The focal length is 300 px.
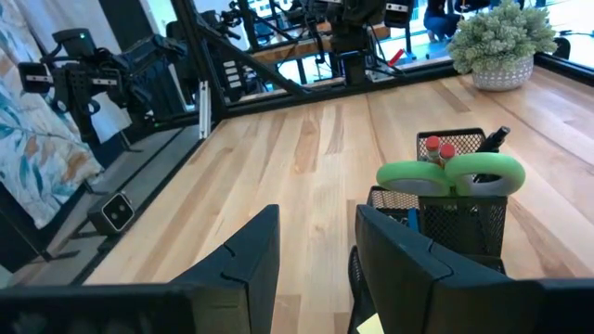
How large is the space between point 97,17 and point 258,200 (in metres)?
3.67

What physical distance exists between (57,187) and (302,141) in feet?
8.91

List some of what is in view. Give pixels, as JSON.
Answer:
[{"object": "dark pen", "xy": [493, 139]}]

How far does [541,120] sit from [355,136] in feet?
0.86

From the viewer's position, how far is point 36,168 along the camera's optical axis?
7.585 feet

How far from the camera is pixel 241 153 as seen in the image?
22.53 inches

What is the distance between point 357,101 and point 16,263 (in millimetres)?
2491

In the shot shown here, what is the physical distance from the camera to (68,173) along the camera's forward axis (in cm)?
254.5

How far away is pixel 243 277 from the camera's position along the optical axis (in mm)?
58

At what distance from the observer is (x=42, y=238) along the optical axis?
7.118 ft

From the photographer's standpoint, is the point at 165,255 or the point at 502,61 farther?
the point at 502,61

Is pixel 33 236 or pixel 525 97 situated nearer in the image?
pixel 525 97

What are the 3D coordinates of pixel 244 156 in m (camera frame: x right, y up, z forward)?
(-0.095, 0.017, 0.561)

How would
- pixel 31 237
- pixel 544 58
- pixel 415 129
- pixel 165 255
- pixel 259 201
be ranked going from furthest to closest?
pixel 31 237
pixel 544 58
pixel 415 129
pixel 259 201
pixel 165 255

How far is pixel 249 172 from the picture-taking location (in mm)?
501

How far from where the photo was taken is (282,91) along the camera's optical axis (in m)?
0.81

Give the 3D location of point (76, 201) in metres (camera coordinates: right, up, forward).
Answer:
(-1.862, -0.310, 2.545)

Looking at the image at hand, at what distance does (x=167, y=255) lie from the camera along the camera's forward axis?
1.199 feet
